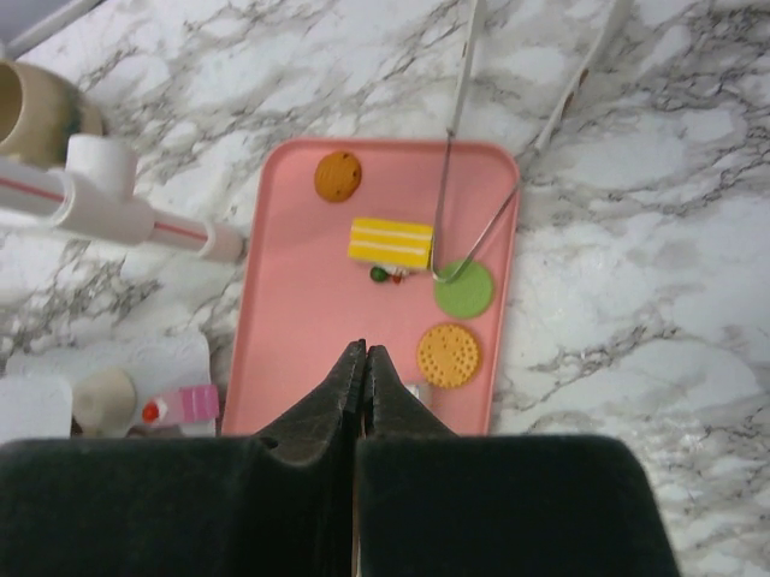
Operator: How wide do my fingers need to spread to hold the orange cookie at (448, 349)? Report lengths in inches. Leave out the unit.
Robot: 1.8
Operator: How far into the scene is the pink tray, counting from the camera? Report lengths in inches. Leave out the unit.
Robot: 15.7
